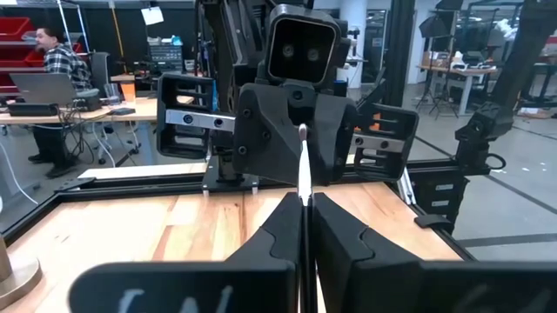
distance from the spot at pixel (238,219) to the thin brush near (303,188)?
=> 17.6 inches
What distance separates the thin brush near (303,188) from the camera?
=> 4.2 inches
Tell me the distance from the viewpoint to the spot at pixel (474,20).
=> 168.4 inches
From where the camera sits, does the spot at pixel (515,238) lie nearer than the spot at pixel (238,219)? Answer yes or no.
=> No
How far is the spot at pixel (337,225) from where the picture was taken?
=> 3.1 inches
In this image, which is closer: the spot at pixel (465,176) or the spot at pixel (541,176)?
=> The spot at pixel (465,176)
